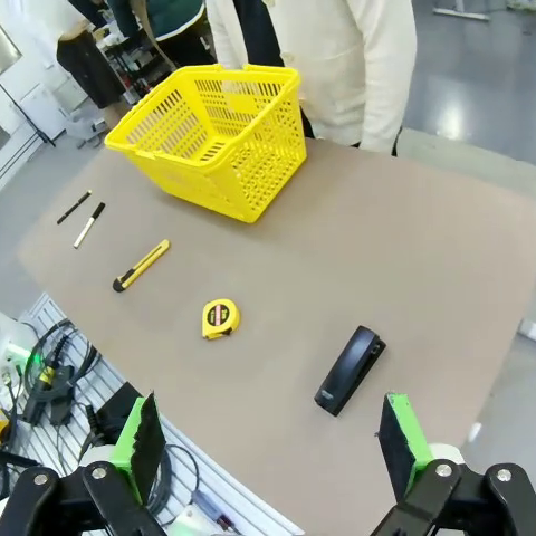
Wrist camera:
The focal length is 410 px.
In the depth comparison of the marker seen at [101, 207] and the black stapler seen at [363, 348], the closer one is the black stapler.
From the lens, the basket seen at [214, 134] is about 91.1 cm away.
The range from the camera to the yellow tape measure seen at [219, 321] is 62.5 cm.
